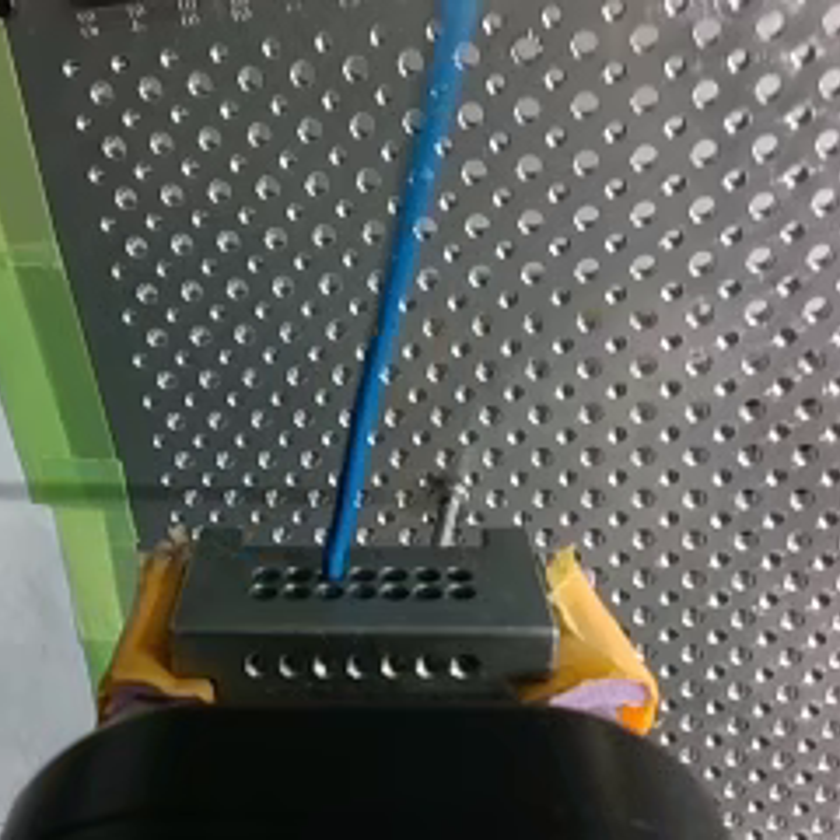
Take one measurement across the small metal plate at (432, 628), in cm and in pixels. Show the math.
Physical size ~ 4.1 cm
Edge pixels: (173, 616), (551, 616)
Size in the image = 551 - 173 = 378 px
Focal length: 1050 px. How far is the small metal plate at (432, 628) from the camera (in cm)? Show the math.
Depth = focal length * physical size / size in the image = 1050 * 4.1 / 378 = 11.4 cm
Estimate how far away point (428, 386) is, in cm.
43.3
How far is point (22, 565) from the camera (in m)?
0.532
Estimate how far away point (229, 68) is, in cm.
39.0
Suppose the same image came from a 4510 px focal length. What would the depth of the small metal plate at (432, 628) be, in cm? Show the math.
Depth = focal length * physical size / size in the image = 4510 * 4.1 / 378 = 48.9 cm
